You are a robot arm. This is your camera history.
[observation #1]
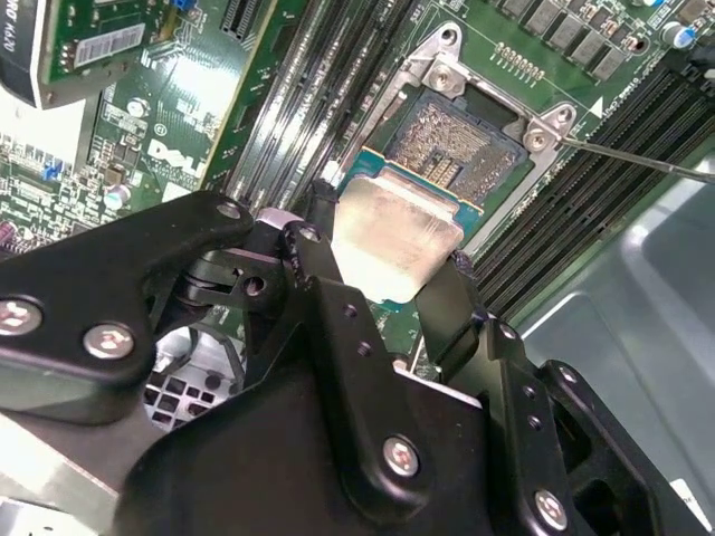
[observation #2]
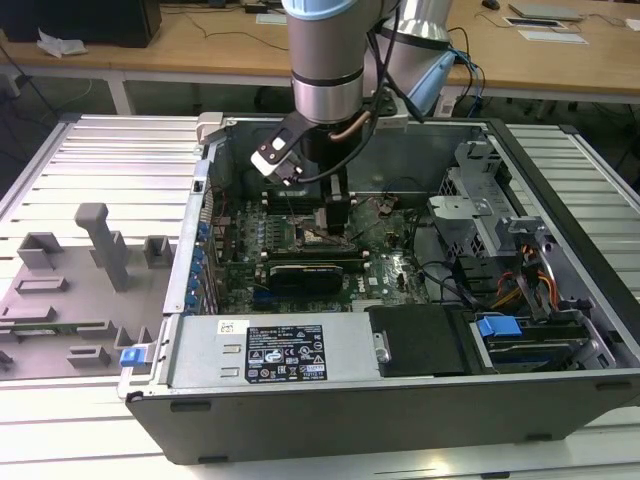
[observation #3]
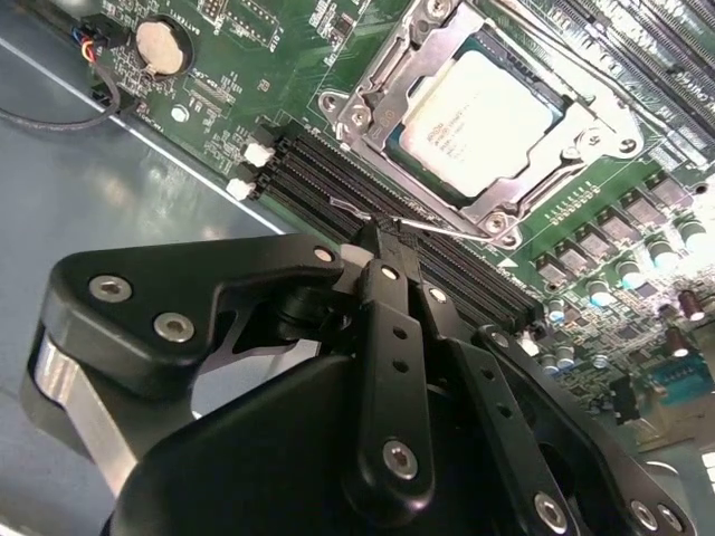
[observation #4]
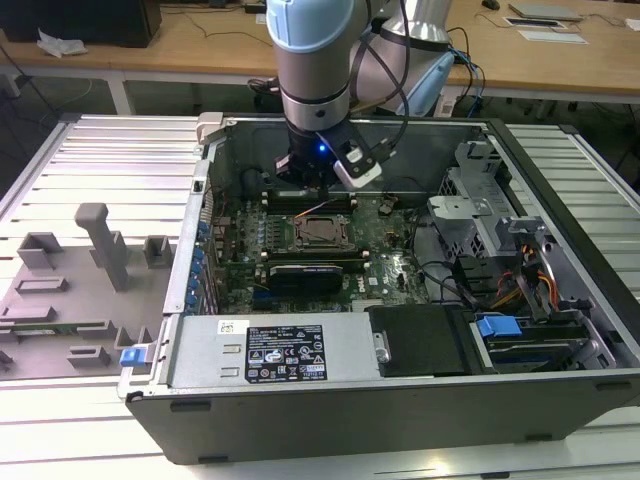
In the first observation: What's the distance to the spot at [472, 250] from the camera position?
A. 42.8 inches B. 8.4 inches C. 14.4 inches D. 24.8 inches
B
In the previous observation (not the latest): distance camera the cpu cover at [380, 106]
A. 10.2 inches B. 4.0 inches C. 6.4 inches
C
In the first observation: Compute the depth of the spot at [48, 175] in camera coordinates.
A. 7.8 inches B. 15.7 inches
A
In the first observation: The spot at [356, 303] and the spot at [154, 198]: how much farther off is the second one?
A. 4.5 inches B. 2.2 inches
A
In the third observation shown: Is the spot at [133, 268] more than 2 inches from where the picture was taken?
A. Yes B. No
A
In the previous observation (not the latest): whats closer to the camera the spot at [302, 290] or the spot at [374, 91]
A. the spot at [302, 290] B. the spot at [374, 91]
A
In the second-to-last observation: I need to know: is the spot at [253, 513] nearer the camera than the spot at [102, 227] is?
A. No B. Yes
B
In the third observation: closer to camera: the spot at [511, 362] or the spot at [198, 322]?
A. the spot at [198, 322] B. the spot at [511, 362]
A
